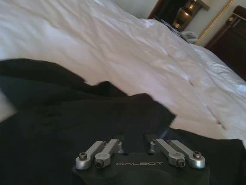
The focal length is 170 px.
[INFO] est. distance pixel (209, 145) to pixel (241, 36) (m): 1.79
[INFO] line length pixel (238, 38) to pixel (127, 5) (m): 2.22
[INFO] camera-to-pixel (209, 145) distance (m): 0.51
